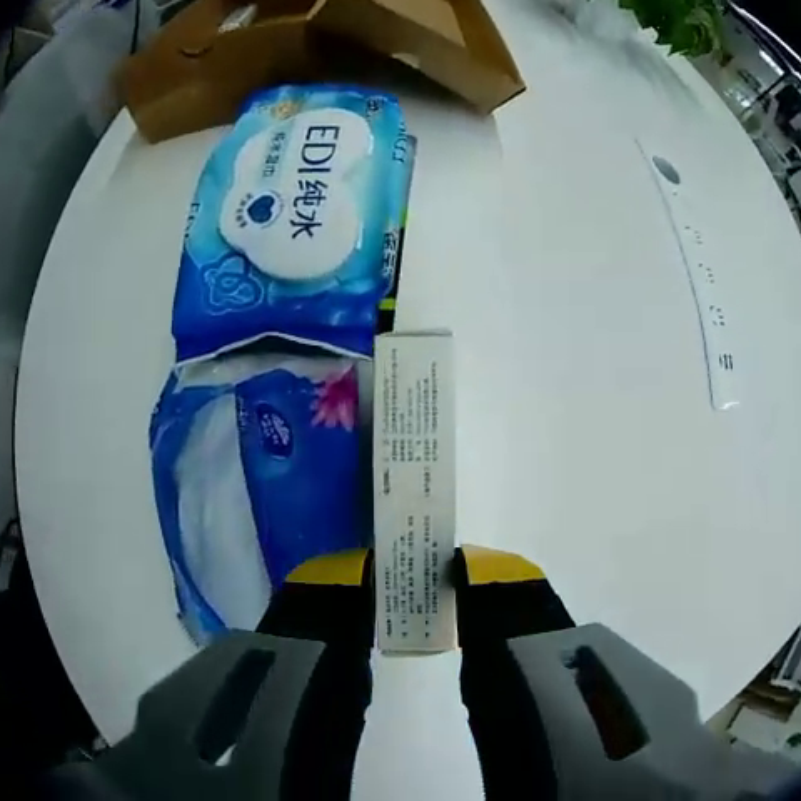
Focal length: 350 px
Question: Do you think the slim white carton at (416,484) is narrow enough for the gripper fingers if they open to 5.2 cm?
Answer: Yep.

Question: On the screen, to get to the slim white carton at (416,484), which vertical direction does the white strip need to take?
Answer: Down.

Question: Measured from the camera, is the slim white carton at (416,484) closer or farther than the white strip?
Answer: Closer.

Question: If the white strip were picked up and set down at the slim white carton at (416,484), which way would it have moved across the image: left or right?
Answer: Left.

